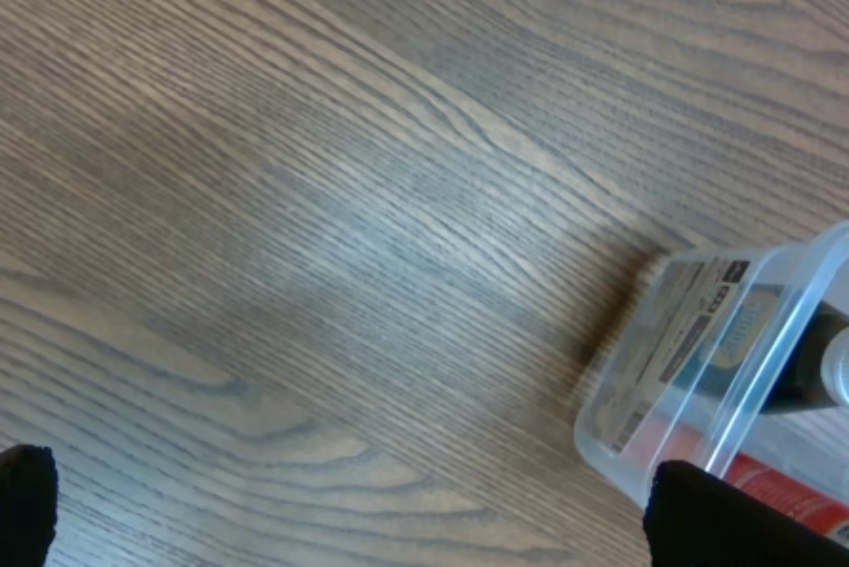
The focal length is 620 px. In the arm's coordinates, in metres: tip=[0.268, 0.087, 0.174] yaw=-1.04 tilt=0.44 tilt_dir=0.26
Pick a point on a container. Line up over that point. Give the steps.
Container: at (693, 365)
Spot straight below the gripper: (294, 326)
Offset right in the image ≈ 0.143 m
Offset up in the image ≈ -0.007 m
Image right, in the arm's axes = (cos(yaw), sin(yaw)) = (cos(-1.04), sin(-1.04)) = (0.506, -0.862)
Image up, in the arm's axes = (-sin(yaw), cos(yaw)) = (0.862, 0.506)
Move = offset right * image right + offset up * image up = 0.143 * (0.506, -0.862) + (-0.007) * (0.862, 0.506) = (0.066, -0.127) m
Target = tip + move = (0.268, 0.087) + (0.066, -0.127) = (0.334, -0.040) m
Length of the move = sqrt(0.066^2 + (-0.127)^2) = 0.143 m
Lined up before moving (within 0.02 m)? 0.143 >= 0.02, so no
